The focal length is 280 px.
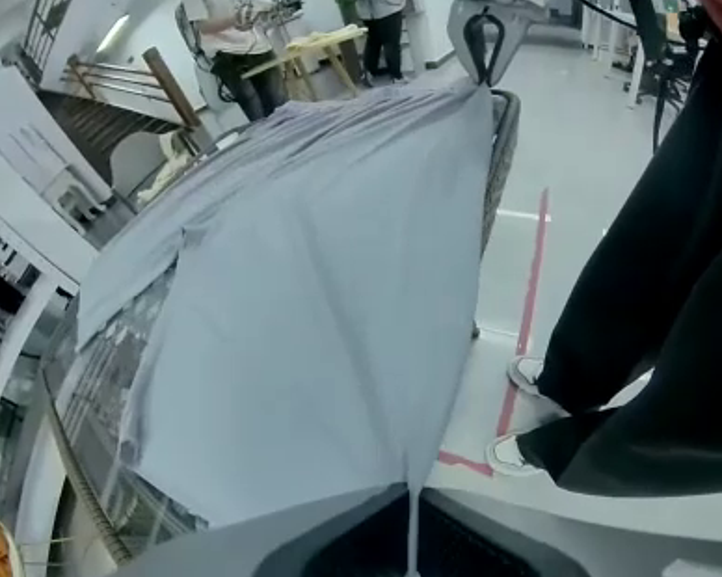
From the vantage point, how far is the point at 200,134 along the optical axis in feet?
11.238

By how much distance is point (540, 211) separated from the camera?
1.156 meters

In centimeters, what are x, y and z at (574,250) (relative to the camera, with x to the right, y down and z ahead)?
(85.7, -19.4, 96.6)

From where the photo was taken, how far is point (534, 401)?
2.171 ft

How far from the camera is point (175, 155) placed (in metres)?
1.551

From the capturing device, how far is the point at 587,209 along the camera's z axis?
1.079 m

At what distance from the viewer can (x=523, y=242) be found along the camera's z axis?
1069mm

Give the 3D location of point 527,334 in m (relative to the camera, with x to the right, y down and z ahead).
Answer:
(0.554, 0.137, 0.823)

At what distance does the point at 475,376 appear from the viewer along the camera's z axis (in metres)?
0.795

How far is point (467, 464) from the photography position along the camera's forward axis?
637 mm

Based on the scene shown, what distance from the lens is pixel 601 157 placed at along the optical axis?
1300 mm

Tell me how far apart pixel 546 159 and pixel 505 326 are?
1.210 meters

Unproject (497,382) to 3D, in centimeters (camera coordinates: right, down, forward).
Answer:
(41.9, 28.0, 75.6)

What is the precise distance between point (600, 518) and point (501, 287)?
83.2 cm
